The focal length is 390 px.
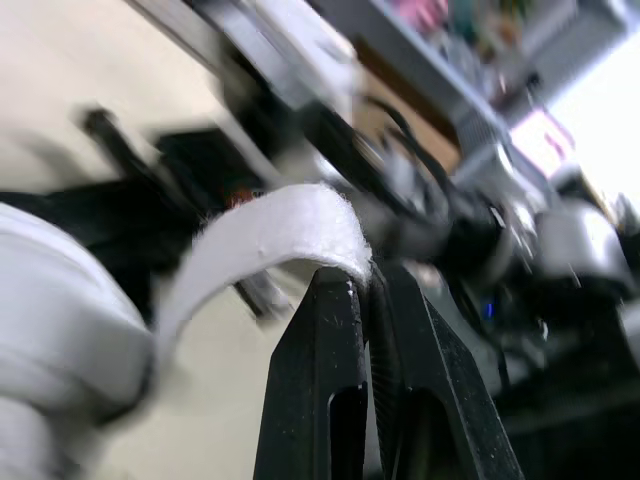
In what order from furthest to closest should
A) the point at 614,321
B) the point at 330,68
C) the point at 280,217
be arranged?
the point at 614,321 → the point at 330,68 → the point at 280,217

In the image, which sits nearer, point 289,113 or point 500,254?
point 289,113

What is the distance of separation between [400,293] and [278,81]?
0.263 ft

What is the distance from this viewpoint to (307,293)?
3.02 inches

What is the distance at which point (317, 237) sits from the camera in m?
0.083

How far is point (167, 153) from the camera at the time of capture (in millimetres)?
141

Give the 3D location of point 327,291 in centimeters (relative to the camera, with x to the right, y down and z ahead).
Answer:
(0.1, 0.9, 7.3)

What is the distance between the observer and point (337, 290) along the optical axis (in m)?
0.073

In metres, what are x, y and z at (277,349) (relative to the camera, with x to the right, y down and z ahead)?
(-0.007, 0.018, 0.067)

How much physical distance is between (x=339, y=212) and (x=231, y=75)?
2.72 inches

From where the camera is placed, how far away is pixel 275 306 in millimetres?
152

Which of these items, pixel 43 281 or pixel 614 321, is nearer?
pixel 43 281

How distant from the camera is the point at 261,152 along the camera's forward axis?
144mm

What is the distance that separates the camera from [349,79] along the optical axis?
4.83 inches

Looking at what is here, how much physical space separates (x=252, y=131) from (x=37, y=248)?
0.245 feet

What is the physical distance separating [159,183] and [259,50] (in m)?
0.059

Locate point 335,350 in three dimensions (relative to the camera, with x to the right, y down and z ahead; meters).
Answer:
(0.002, 0.017, 0.061)

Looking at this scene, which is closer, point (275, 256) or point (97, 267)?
point (275, 256)

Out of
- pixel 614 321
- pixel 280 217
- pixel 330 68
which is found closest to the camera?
pixel 280 217

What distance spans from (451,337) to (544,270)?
0.710 ft

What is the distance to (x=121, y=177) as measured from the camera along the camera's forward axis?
5.90 inches

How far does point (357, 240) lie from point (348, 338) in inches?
1.16

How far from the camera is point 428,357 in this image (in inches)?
2.41
